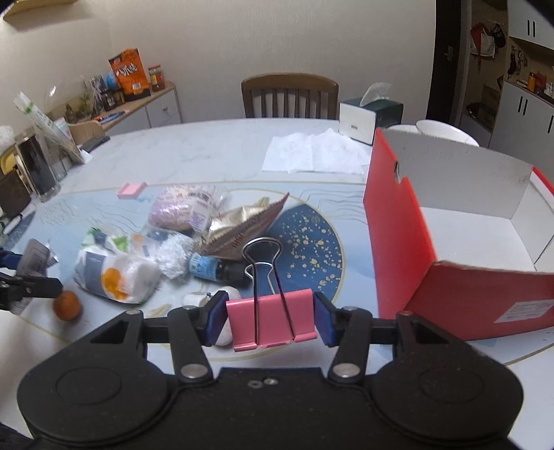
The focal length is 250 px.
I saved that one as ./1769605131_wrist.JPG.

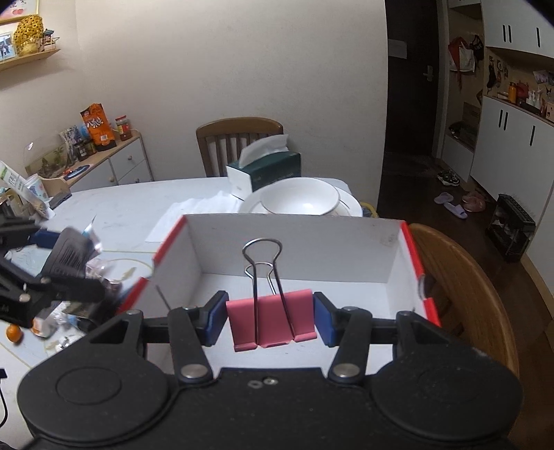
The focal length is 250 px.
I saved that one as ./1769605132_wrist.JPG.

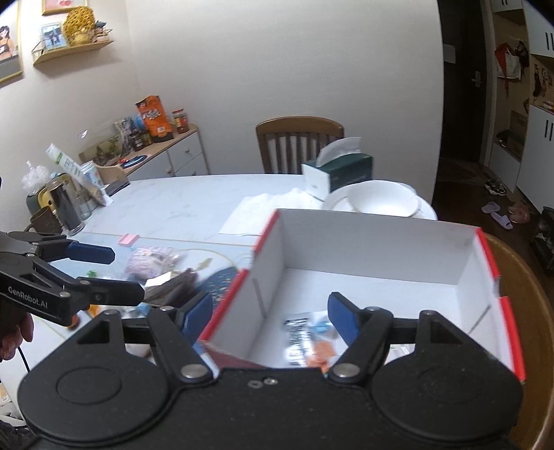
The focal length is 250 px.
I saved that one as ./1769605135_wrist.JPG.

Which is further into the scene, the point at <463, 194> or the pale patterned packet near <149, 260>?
The point at <463, 194>.
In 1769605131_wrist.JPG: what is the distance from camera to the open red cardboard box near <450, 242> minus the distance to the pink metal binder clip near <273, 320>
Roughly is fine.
Roughly 14 cm.
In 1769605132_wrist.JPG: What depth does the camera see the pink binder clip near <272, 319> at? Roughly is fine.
Roughly 13 cm.
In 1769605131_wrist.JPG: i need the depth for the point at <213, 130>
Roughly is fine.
Roughly 56 cm.
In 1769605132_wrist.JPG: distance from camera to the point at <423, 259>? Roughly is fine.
Roughly 40 cm.
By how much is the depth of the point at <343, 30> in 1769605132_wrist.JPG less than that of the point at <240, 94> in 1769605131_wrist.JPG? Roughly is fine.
29 cm.
